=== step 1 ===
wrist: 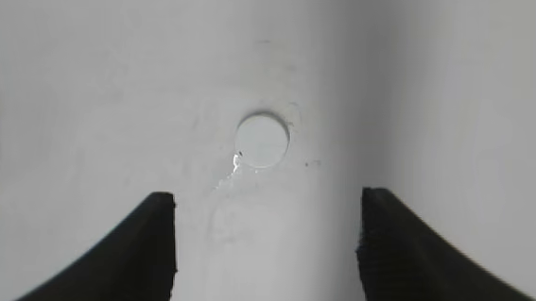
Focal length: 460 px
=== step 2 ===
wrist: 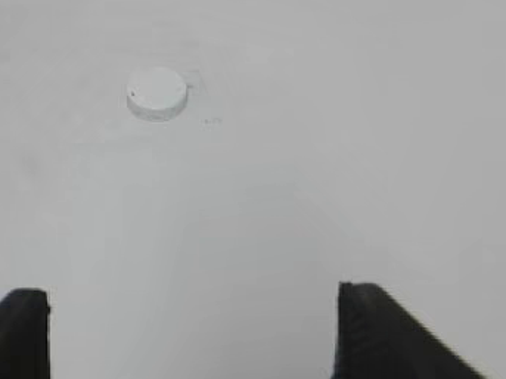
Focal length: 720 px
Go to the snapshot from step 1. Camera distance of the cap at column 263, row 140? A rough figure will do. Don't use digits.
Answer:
thirty-three centimetres
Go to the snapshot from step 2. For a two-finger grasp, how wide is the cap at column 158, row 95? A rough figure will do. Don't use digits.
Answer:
four centimetres
